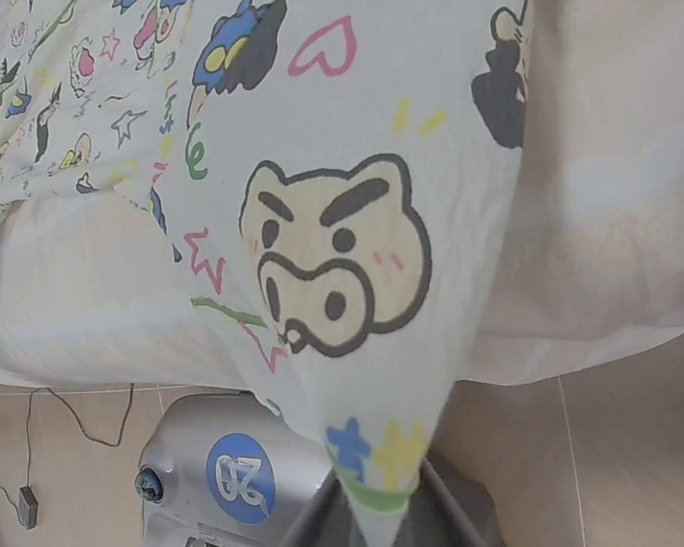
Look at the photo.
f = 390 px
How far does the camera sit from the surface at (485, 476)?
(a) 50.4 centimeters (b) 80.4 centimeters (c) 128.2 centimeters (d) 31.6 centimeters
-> (a) 50.4 centimeters
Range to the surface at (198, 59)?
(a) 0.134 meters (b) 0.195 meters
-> (a) 0.134 meters
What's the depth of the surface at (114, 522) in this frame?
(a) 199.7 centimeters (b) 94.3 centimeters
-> (b) 94.3 centimeters
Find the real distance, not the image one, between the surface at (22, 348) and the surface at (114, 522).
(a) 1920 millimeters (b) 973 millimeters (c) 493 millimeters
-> (b) 973 millimeters
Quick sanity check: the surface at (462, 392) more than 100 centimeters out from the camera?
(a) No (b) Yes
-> (a) No
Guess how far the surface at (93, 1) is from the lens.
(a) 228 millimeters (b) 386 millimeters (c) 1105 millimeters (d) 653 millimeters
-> (a) 228 millimeters
